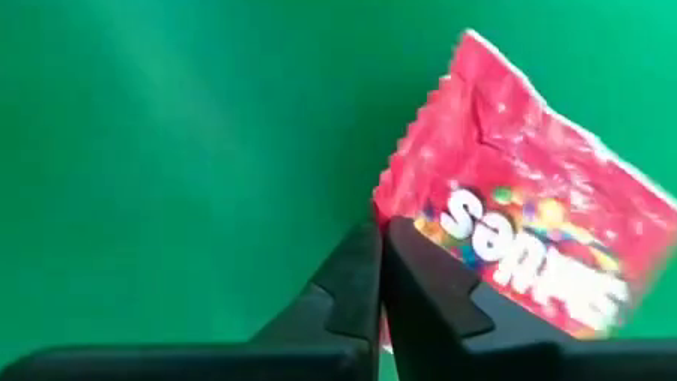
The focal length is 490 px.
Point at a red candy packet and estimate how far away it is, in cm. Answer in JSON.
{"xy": [512, 186], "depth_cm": 11.9}
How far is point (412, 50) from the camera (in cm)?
12.8
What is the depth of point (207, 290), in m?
0.128
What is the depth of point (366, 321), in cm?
6.2
